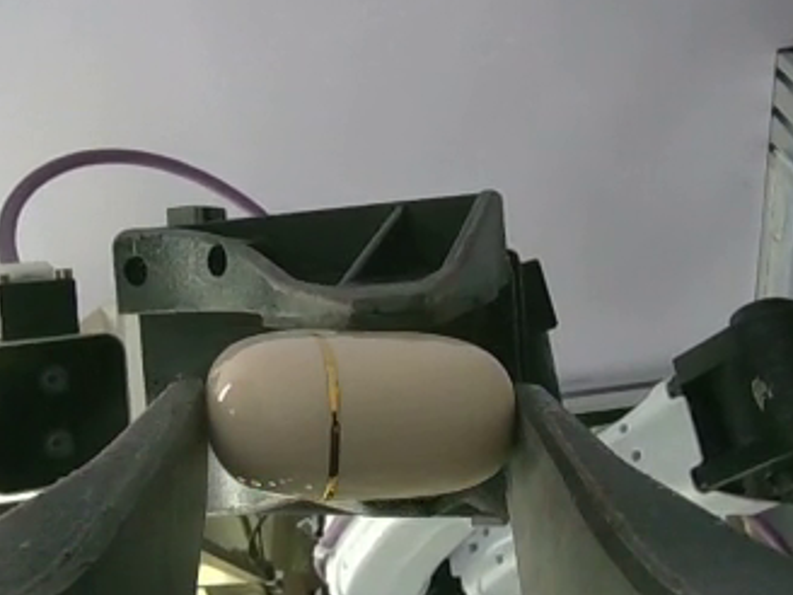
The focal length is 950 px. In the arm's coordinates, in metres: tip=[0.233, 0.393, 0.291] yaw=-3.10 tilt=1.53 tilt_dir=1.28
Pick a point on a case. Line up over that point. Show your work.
Case: at (361, 414)
Spot straight below the gripper: right of the image
Gap right in the image ≈ -0.010 m
Gap up in the image ≈ 0.016 m
Image right, in the arm's axes = (cos(yaw), sin(yaw)) = (cos(-3.10), sin(-3.10)) = (-0.999, -0.042)
Image up, in the arm's axes = (-sin(yaw), cos(yaw)) = (0.042, -0.999)
Move = gap right * image right + gap up * image up = -0.010 * (-0.999, -0.042) + 0.016 * (0.042, -0.999) = (0.011, -0.016) m
New position = tip + move = (0.233, 0.393) + (0.011, -0.016) = (0.244, 0.377) m
Length of the move = sqrt(0.011^2 + (-0.016)^2) = 0.019 m
Lined up before moving (within 0.02 m)? 0.019 < 0.02, so yes
